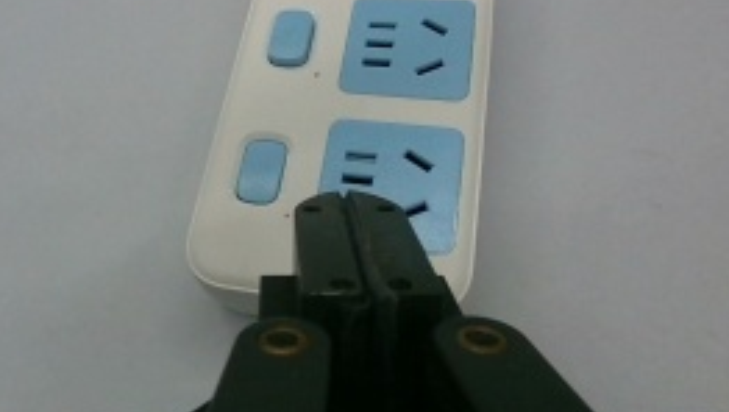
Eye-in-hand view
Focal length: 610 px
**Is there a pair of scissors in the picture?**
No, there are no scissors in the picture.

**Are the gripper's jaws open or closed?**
Closed, or very nearly so

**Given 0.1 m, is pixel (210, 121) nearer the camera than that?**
no

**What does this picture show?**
A dark gripper is in front of a white power strip with light blue sockets and switches, on a plain pale grey surface.

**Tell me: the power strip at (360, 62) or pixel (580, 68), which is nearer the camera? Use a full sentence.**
Between the power strip at (360, 62) and pixel (580, 68), the one that comes first in depth is the power strip at (360, 62).

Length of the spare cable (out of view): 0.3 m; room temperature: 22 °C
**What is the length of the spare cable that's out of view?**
The spare cable is 0.3 m long.

